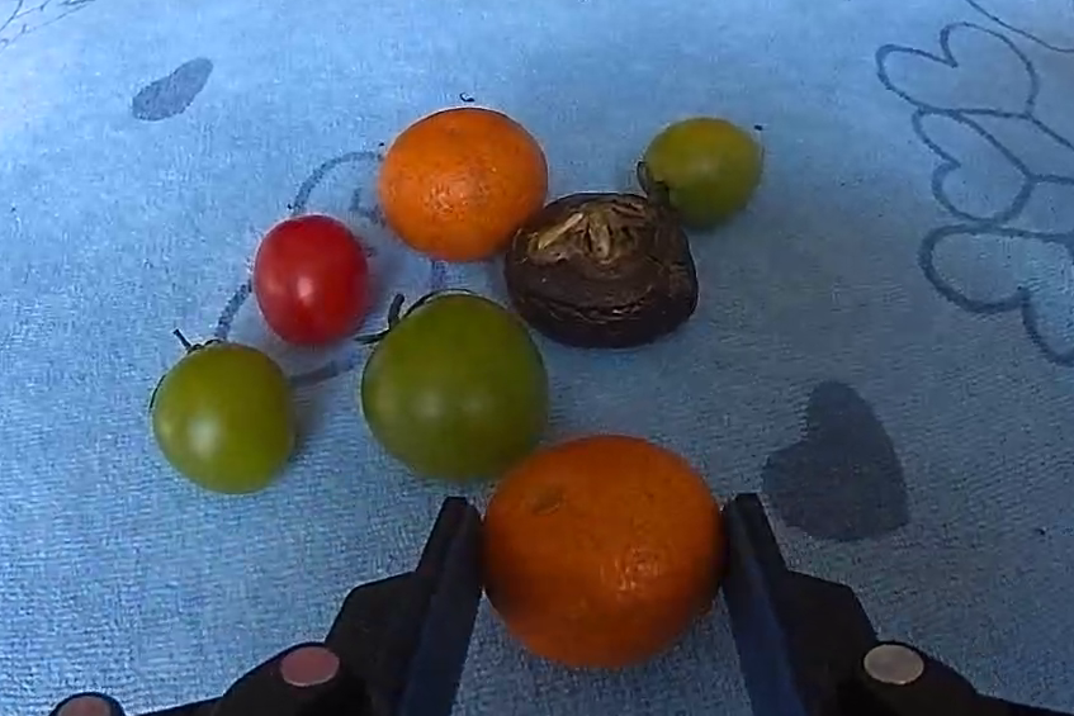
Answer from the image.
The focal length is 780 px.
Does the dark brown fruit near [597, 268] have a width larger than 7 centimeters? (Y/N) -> N
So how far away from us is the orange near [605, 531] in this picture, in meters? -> Close to 0.110 meters.
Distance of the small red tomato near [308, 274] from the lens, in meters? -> Its depth is about 0.158 meters.
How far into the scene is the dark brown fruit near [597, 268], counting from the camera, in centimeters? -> Looks like 16.0 centimeters.
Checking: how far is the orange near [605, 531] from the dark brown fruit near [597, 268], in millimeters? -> Just about 65 millimeters.
